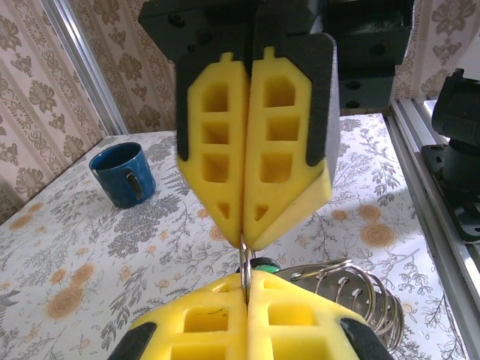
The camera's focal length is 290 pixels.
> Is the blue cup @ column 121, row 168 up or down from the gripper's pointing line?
down
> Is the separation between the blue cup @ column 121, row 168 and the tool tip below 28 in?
yes
